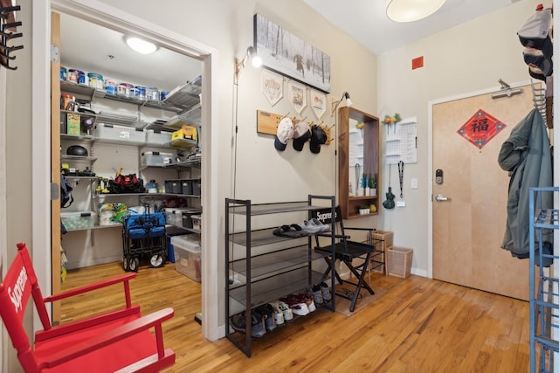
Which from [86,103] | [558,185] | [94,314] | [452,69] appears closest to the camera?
[558,185]

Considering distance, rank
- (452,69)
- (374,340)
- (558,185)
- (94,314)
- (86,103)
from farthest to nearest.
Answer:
(86,103), (452,69), (94,314), (374,340), (558,185)

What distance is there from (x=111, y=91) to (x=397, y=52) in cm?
397

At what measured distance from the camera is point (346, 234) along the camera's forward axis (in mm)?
3164

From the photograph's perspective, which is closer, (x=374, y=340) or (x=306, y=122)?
(x=374, y=340)

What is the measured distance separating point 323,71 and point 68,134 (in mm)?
3191

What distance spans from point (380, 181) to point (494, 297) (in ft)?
5.70

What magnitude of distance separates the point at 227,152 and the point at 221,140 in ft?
0.34

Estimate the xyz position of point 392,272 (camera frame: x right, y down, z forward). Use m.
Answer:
(1.45, 1.11, 3.32)

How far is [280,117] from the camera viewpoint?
2385mm

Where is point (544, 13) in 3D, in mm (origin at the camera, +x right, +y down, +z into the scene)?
(1145, -747, 1121)

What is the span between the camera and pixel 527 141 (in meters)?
1.39

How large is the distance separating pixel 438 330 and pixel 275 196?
5.57 feet

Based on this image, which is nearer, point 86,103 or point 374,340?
point 374,340

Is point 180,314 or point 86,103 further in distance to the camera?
point 86,103

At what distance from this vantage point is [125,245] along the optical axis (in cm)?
353

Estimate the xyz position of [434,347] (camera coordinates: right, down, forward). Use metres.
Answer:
(1.10, 1.14, 1.84)

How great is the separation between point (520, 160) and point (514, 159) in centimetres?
3

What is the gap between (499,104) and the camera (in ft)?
8.97

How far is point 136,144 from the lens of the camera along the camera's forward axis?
4.01 metres

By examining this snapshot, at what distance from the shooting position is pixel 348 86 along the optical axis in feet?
10.4

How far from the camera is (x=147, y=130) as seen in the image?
4156 millimetres

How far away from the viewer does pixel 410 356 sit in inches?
68.4
